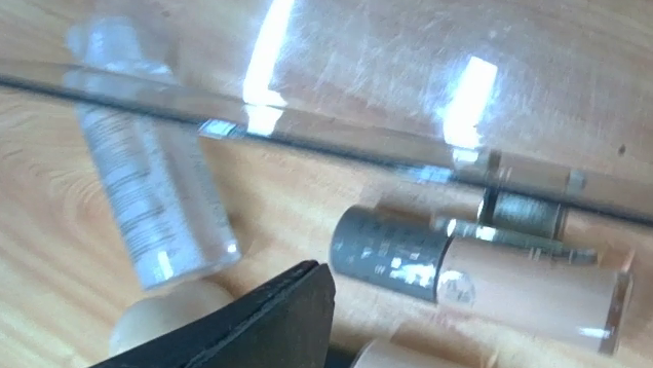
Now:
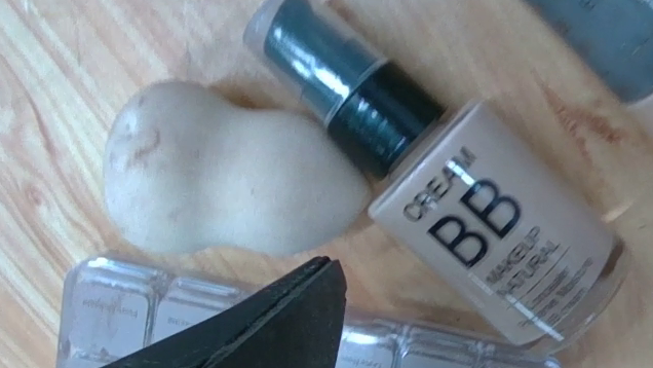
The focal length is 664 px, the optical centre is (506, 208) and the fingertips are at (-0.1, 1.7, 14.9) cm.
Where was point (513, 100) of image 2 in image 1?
[407, 324]
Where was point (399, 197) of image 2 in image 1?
out of view
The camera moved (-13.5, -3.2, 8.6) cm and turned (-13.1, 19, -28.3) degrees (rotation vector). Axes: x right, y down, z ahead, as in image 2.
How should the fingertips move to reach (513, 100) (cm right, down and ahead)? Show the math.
Match in image 1: (407, 324)
Lens distortion: small
Corrected for the turn = (407, 324) rotated by (13.1, -19, 28.3) degrees = (159, 54)
Shift in x = 159 − 513 = -354 px
Pixels from centre = 159 − 506 = -347 px
Depth = (focal length × move right − pixels from centre × move ahead) ÷ shift = (664 × (-13.5) − (-347) × 8.6) ÷ (-354) = (-8964 − (-2984.2)) ÷ (-354) = -5979.8 ÷ (-354) = 16.9 cm
Right of the camera = (x − centre x) × depth ÷ focal length = (513 − 506) × 16.9 ÷ 664 = 0.2 cm
Down from the camera = (y − centre y) × depth ÷ focal length = (100 − 208) × 16.9 ÷ 664 = -2.7 cm
Offset = (right, down, depth) − fingertips = (0.2, -2.7, 16.9) − (-0.1, 1.7, 14.9) = (0.3, -4.4, 2.0) cm
Between the fingers? no
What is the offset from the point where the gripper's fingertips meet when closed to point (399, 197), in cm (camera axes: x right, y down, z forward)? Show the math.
Match in image 1: out of view, so can't triangulate
Depth by eye ≈ 13.8 cm
Right of the camera = (x − centre x) × depth ÷ focal length = (399 − 506) × 13.8 ÷ 664 = -2.2 cm
Down from the camera = (y − centre y) × depth ÷ focal length = (197 − 208) × 13.8 ÷ 664 = -0.2 cm
Offset = (right, down, depth) − fingertips = (-2.2, -0.2, 13.8) − (-0.1, 1.7, 14.9) = (-2.1, -1.9, -1.1) cm
Between the fingers? no
